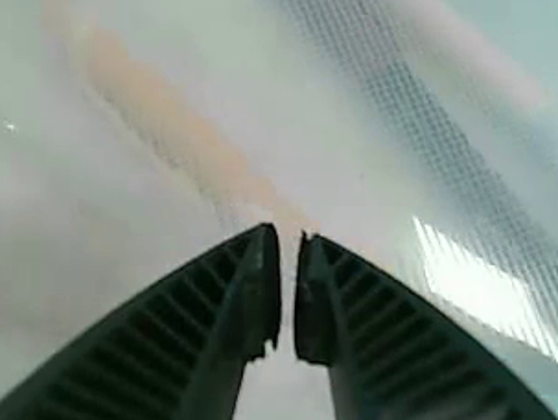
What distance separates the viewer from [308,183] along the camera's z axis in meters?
0.20

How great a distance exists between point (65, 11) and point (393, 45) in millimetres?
83

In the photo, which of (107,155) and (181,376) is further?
(107,155)

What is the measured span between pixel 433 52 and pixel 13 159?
4.23 inches

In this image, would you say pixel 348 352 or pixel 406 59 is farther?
pixel 406 59

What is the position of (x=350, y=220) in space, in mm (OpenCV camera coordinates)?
(17, 2, 194)

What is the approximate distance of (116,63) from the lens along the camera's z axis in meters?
0.20

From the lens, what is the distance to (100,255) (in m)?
0.18

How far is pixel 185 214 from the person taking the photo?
0.19 meters

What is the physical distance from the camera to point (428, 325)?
0.364 ft

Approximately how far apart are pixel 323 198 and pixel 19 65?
0.250 ft

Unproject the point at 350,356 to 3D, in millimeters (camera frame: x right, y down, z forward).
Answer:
(9, 18, 105)

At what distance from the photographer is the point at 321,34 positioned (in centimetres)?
21.0

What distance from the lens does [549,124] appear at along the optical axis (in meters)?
0.22

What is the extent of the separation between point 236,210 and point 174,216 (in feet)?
0.05

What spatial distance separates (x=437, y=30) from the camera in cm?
21.8

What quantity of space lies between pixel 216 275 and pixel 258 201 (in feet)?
0.22

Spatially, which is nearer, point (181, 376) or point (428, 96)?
point (181, 376)

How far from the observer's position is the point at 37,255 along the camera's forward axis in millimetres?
178

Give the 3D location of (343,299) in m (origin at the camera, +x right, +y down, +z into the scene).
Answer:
(0.009, 0.012, 0.118)

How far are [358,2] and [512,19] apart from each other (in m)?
0.05
